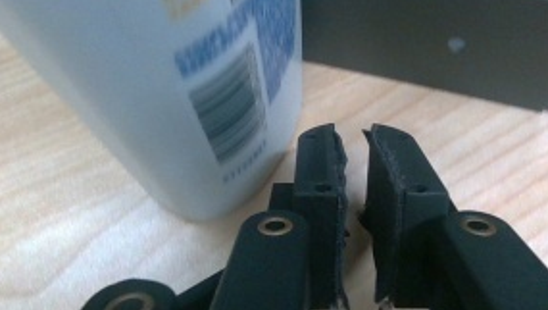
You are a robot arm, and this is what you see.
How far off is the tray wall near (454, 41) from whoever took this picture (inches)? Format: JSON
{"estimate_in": 4.2}
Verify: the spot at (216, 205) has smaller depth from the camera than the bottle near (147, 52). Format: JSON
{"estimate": false}
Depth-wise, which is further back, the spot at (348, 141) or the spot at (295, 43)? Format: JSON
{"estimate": "spot at (348, 141)"}
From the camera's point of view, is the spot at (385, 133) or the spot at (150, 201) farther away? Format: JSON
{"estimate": "spot at (150, 201)"}
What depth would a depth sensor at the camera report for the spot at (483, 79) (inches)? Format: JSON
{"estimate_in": 4.5}
